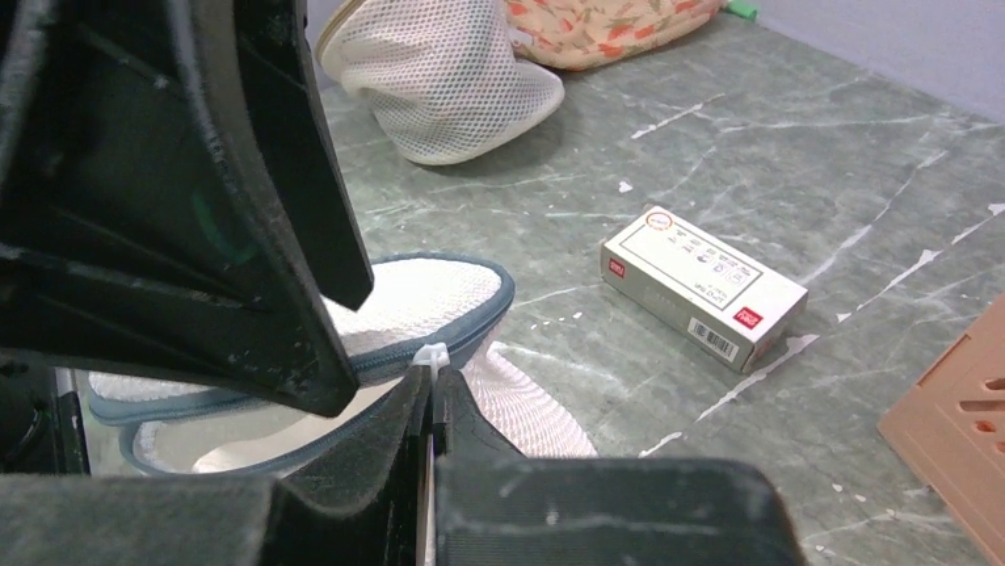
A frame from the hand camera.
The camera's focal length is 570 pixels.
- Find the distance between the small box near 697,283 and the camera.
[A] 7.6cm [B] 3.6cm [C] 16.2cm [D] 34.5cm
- [D] 34.5cm
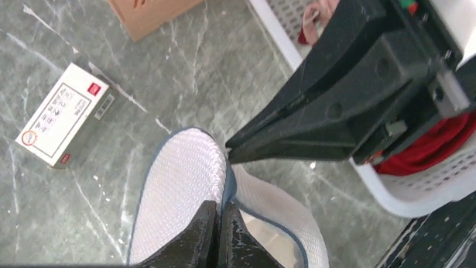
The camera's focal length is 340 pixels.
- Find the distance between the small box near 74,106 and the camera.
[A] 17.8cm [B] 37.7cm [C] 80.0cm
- [B] 37.7cm
